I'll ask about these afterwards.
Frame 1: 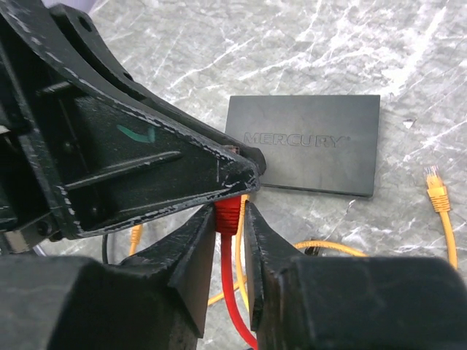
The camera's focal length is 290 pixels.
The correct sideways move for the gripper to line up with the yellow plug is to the right.
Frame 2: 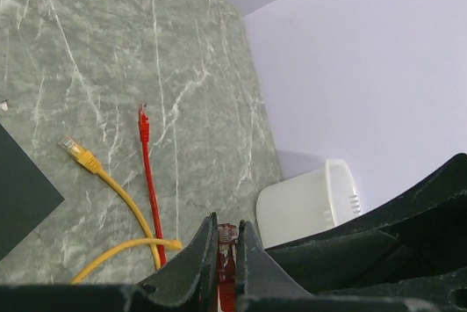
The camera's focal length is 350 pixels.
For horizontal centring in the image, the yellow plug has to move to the right.
